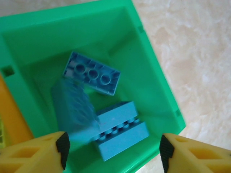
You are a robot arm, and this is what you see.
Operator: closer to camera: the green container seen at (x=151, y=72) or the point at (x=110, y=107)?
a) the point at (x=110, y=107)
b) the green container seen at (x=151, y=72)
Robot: b
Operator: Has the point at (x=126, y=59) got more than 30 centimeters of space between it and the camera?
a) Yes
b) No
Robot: b
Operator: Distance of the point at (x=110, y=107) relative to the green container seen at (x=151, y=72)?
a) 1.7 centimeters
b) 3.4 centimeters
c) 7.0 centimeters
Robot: c
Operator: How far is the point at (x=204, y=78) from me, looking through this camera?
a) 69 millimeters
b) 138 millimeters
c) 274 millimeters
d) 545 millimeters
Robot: c
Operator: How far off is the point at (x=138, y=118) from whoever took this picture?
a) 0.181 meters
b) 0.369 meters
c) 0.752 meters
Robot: a
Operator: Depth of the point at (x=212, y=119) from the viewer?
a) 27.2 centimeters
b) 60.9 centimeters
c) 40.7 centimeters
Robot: a
